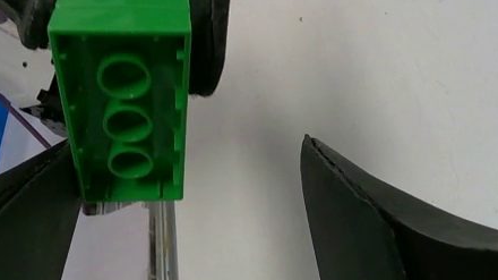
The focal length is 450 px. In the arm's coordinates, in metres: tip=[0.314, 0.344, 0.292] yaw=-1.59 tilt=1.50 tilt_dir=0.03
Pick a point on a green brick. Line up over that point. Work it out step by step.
Green brick: pixel (118, 24)
Spot straight below the gripper: (194, 145)
Offset right in the picture ≈ 0.023 m (measured in the arm's xy plane; from this camera angle, the point appears left of the landing spot)
Offset up in the picture ≈ -0.002 m
Picture right, in the arm's axes = (cos(yaw), sin(yaw)) = (cos(-1.59), sin(-1.59)) = (-0.019, -1.000)
Picture up, in the arm's axes = (-sin(yaw), cos(yaw)) = (1.000, -0.019)
Move = offset right * picture right + offset up * picture up = 0.023 * (-0.019, -1.000) + (-0.002) * (1.000, -0.019) = (-0.002, -0.023) m
Target = tip + move = (0.314, 0.344) + (-0.002, -0.023) = (0.312, 0.321) m
Length of the move = sqrt((-0.002)^2 + (-0.023)^2) = 0.023 m
Lined up already (within 0.02 m)? 0.023 >= 0.02, so no
